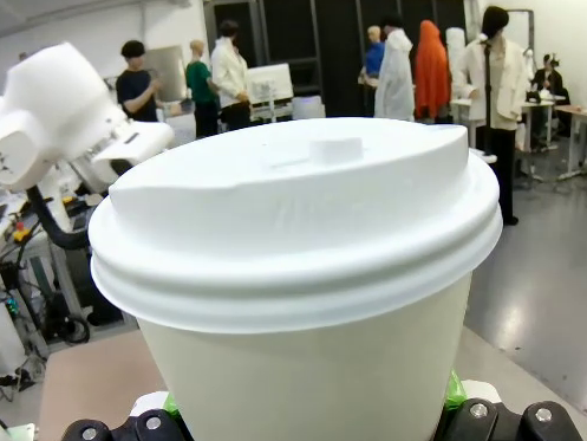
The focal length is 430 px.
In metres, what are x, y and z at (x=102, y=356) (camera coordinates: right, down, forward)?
(-0.407, 0.286, 0.823)

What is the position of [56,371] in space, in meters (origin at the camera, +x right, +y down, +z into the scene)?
(-0.501, 0.314, 0.774)

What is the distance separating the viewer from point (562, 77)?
5.097 metres

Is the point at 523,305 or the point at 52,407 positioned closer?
the point at 52,407

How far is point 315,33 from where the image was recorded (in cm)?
626.0

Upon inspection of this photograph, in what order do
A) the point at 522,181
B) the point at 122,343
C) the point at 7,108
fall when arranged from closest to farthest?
the point at 7,108 → the point at 122,343 → the point at 522,181

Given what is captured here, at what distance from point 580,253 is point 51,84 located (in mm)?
3398

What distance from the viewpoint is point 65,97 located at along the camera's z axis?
0.401 metres

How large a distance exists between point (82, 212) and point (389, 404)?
242.7cm

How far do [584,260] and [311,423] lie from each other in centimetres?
335.7

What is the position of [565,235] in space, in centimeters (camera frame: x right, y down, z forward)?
(222.6, 10.2, 304.6)

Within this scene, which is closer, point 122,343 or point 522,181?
point 122,343

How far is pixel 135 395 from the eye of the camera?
0.706 meters

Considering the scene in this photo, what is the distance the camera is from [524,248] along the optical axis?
9.678 ft

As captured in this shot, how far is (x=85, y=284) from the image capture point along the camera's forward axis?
2.210 m

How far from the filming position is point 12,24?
15.263ft

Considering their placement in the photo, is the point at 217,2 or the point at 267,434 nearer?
the point at 267,434

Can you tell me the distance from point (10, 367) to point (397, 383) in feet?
8.698

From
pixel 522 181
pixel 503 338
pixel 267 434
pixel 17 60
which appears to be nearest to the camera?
pixel 267 434

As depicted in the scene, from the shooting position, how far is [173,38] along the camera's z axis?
5.760m

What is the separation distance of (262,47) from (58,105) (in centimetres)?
632.4

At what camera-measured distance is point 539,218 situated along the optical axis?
11.149 ft

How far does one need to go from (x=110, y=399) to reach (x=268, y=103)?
4785 mm
